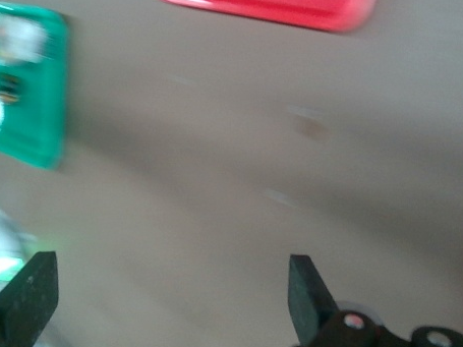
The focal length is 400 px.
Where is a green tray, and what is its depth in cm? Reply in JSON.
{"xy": [20, 66], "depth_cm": 86.1}
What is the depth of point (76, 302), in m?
0.880
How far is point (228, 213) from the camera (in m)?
0.631
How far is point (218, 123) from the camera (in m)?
0.622
